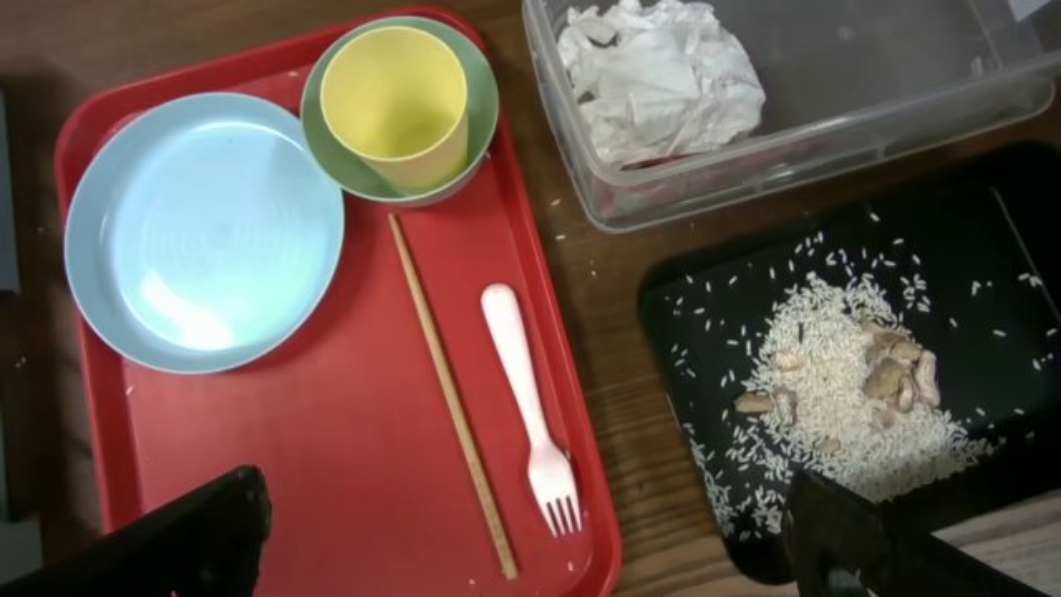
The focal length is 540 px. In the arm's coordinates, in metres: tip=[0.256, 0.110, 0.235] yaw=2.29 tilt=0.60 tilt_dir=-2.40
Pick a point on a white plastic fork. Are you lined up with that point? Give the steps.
White plastic fork: pixel (551, 473)
Where the gripper would land if lowered straight down: (533, 420)
Gap right in the picture ~ 0.010 m
Gap up in the picture ~ -0.031 m
Picture right, in the arm's axes = (cos(yaw), sin(yaw)) = (cos(2.29), sin(2.29)) = (-0.659, 0.752)
Picture up, in the arm's axes = (-sin(yaw), cos(yaw)) = (-0.752, -0.659)
Move = gap right * picture right + gap up * picture up = 0.010 * (-0.659, 0.752) + (-0.031) * (-0.752, -0.659) = (0.017, 0.028) m
Target = tip + move = (0.256, 0.110) + (0.017, 0.028) = (0.273, 0.138) m
Distance to move = sqrt(0.017**2 + 0.028**2) = 0.033 m
Lined up (within 0.02 m)? 0.033 >= 0.02, so no
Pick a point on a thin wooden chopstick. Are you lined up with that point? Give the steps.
Thin wooden chopstick: pixel (469, 448)
Where the gripper would land if lowered straight down: (533, 420)
Gap right in the picture ~ -0.039 m
Gap up in the picture ~ -0.017 m
Picture right, in the arm's axes = (cos(yaw), sin(yaw)) = (cos(2.29), sin(2.29)) = (-0.659, 0.752)
Picture up, in the arm's axes = (-sin(yaw), cos(yaw)) = (-0.752, -0.659)
Move = gap right * picture right + gap up * picture up = -0.039 * (-0.659, 0.752) + (-0.017) * (-0.752, -0.659) = (0.038, -0.018) m
Target = tip + move = (0.256, 0.110) + (0.038, -0.018) = (0.294, 0.092) m
Distance to move = sqrt(0.038**2 + (-0.018)**2) = 0.042 m
Lined up (within 0.02 m)? 0.042 >= 0.02, so no
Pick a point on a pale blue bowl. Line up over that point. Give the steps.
Pale blue bowl: pixel (204, 223)
Where the gripper would land if lowered straight down: (533, 420)
Gap right in the picture ~ -0.222 m
Gap up in the picture ~ 0.126 m
Picture right, in the arm's axes = (cos(yaw), sin(yaw)) = (cos(2.29), sin(2.29)) = (-0.659, 0.752)
Picture up, in the arm's axes = (-sin(yaw), cos(yaw)) = (-0.752, -0.659)
Move = gap right * picture right + gap up * picture up = -0.222 * (-0.659, 0.752) + 0.126 * (-0.752, -0.659) = (0.052, -0.250) m
Target = tip + move = (0.256, 0.110) + (0.052, -0.250) = (0.308, -0.140) m
Distance to move = sqrt(0.052**2 + (-0.250)**2) = 0.255 m
Lined up before the move (within 0.02 m)? 0.255 >= 0.02, so no
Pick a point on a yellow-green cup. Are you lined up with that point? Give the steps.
Yellow-green cup: pixel (392, 85)
Where the gripper would land if lowered straight down: (533, 420)
Gap right in the picture ~ -0.077 m
Gap up in the picture ~ 0.179 m
Picture right, in the arm's axes = (cos(yaw), sin(yaw)) = (cos(2.29), sin(2.29)) = (-0.659, 0.752)
Picture up, in the arm's axes = (-sin(yaw), cos(yaw)) = (-0.752, -0.659)
Move = gap right * picture right + gap up * picture up = -0.077 * (-0.659, 0.752) + 0.179 * (-0.752, -0.659) = (-0.084, -0.176) m
Target = tip + move = (0.256, 0.110) + (-0.084, -0.176) = (0.172, -0.066) m
Distance to move = sqrt((-0.084)**2 + (-0.176)**2) = 0.195 m
Lined up (within 0.02 m)? 0.195 >= 0.02, so no
